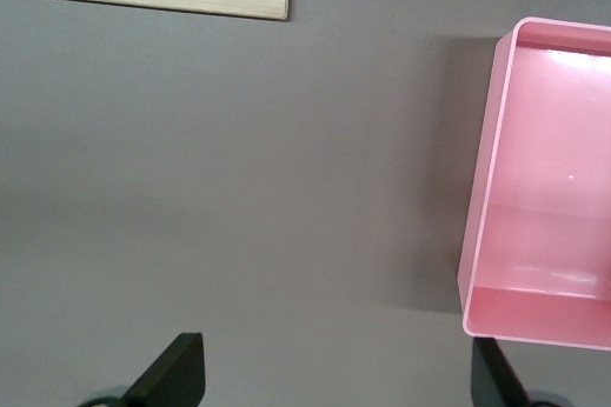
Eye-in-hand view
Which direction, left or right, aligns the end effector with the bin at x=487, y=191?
right
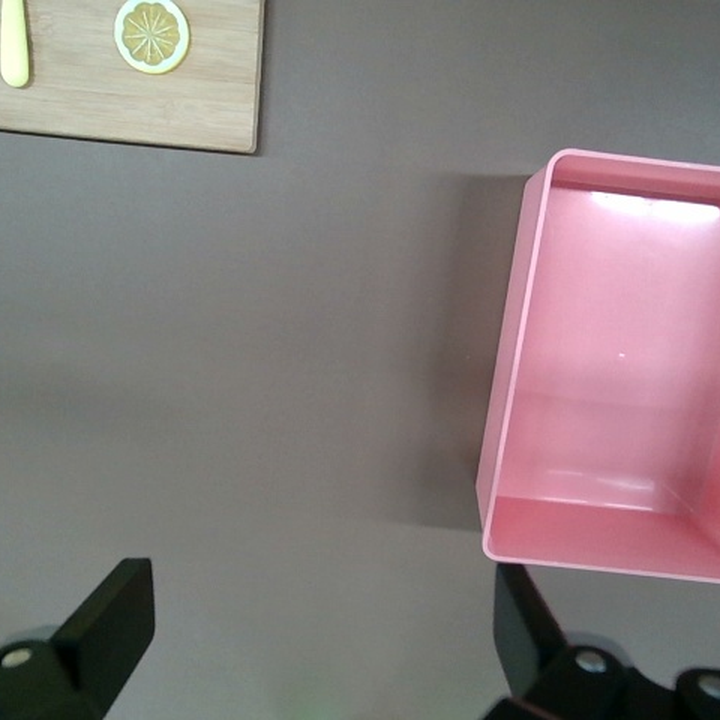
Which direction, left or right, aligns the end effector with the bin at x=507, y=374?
right
